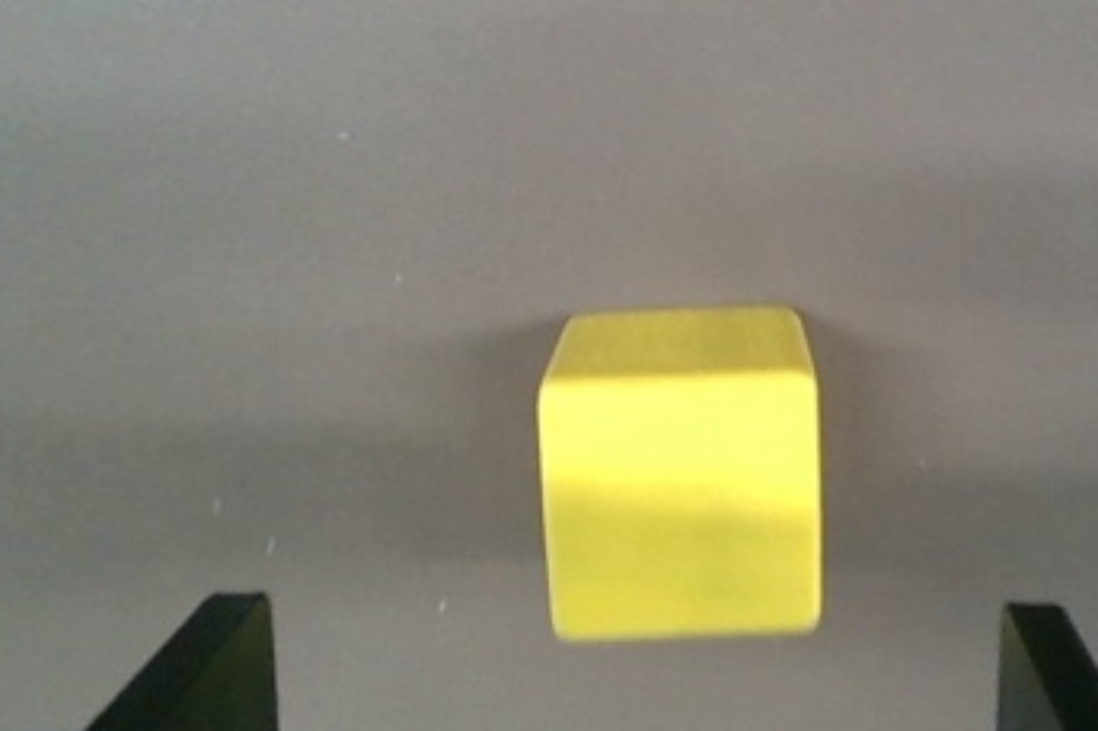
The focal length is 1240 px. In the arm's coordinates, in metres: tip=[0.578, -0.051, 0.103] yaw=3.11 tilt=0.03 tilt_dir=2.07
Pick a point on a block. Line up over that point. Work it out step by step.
Block: pixel (681, 512)
Where the gripper would land: (660, 479)
Offset right in the image ~ 0.003 m
Offset up in the image ~ -0.006 m
Image right, in the arm's axes = (cos(yaw), sin(yaw)) = (cos(3.11), sin(3.11)) = (-1.000, 0.032)
Image up, in the arm's axes = (-sin(yaw), cos(yaw)) = (-0.032, -1.000)
Move = offset right * image right + offset up * image up = 0.003 * (-1.000, 0.032) + (-0.006) * (-0.032, -1.000) = (-0.003, 0.006) m
Target = tip + move = (0.578, -0.051) + (-0.003, 0.006) = (0.575, -0.045) m
Length of the move = sqrt((-0.003)**2 + 0.006**2) = 0.007 m
Lined up before moving (within 0.02 m)? 0.007 < 0.02, so yes
